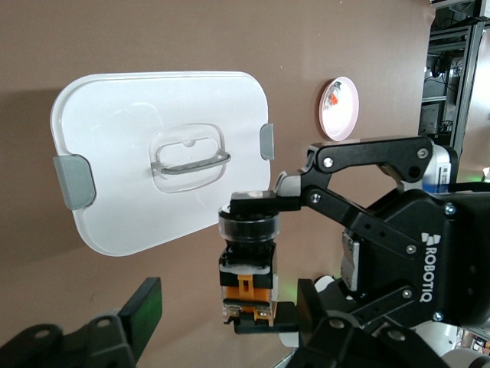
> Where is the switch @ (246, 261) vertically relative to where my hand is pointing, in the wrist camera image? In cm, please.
up 2cm
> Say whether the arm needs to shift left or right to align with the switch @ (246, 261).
right
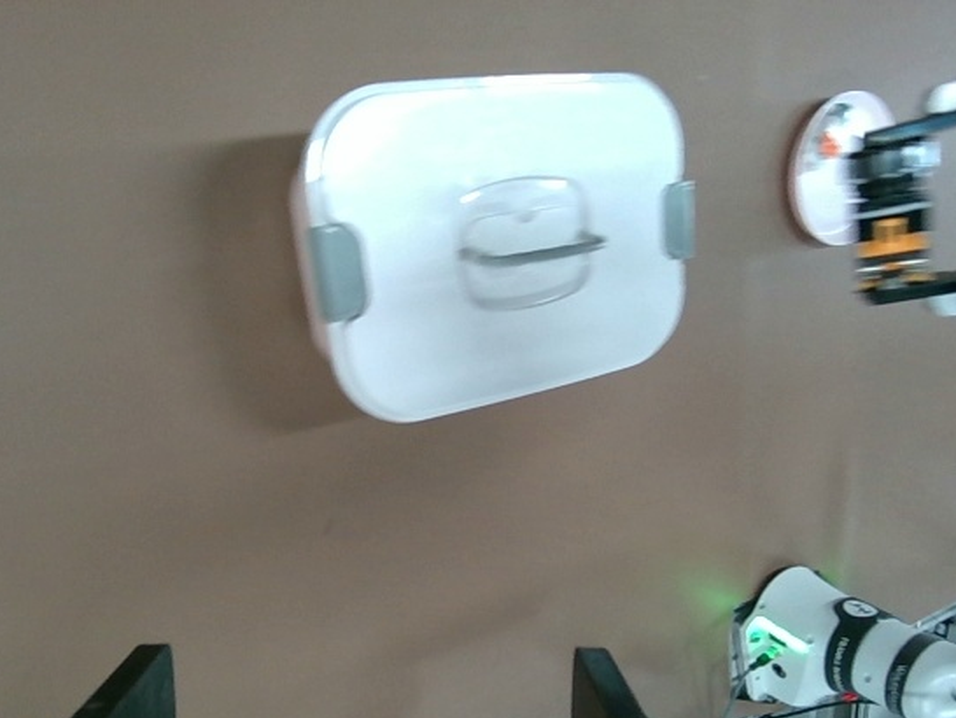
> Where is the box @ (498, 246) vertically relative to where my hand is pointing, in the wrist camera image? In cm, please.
up 17cm
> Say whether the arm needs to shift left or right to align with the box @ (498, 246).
right
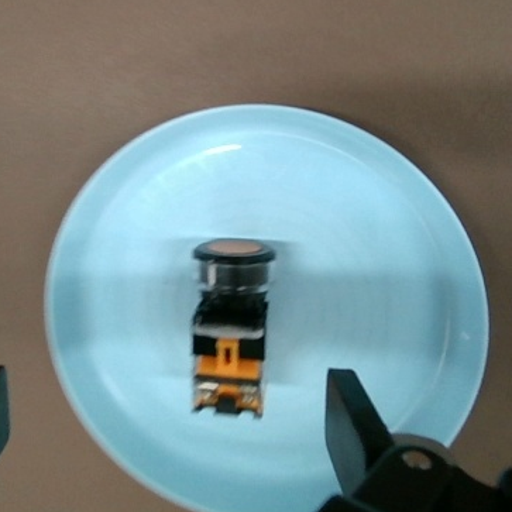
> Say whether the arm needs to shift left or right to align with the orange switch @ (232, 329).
right
